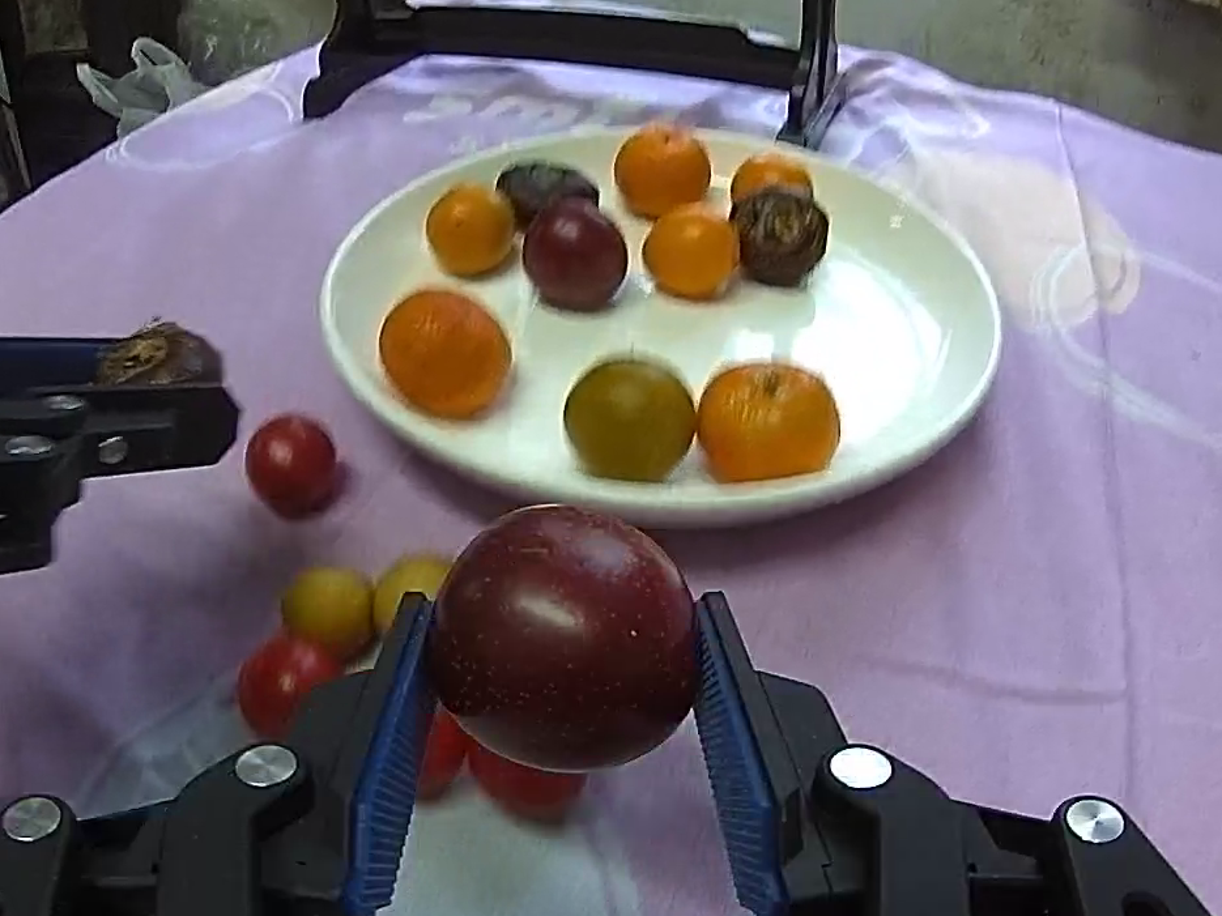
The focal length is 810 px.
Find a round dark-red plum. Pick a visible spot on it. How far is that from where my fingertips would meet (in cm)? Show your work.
Where the fingertips would meet: pixel (572, 634), depth ~ 12.9 cm
Round dark-red plum: pixel (560, 654), depth ~ 10.1 cm
Forward = object depth - fingertip depth = 10.1 - 12.9 = -2.8 cm
Right of the fingertips ~ -0.2 cm
Down from the fingertips ~ -0.5 cm
Straight-line distance = sqrt(forward**2 + right**2 + down**2) = sqrt((-2.8)**2 + (-0.2)**2 + (-0.5)**2) = 2.9 cm
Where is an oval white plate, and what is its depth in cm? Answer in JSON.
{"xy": [903, 333], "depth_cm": 29.6}
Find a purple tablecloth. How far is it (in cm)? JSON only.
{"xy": [1152, 569], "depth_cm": 20.8}
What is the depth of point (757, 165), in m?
0.35
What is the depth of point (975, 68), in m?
0.91
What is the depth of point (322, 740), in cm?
8.4
